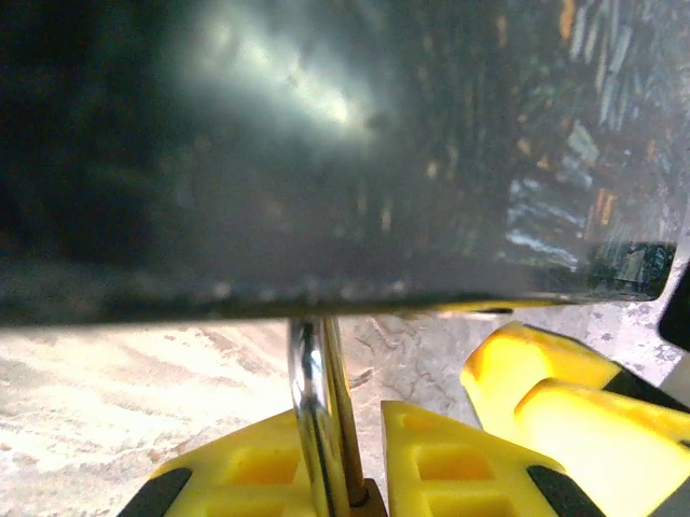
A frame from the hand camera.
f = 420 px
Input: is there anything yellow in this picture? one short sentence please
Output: yes, there are yellow parts in the picture.
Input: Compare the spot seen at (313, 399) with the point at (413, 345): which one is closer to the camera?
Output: the spot seen at (313, 399)
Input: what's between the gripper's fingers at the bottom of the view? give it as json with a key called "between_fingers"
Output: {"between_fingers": "shiny metal bar"}
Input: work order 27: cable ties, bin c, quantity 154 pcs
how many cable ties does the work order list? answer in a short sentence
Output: the work order lists 154 pcs of cable ties.
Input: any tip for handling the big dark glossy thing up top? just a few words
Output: grip firmly, its surface looks smooth
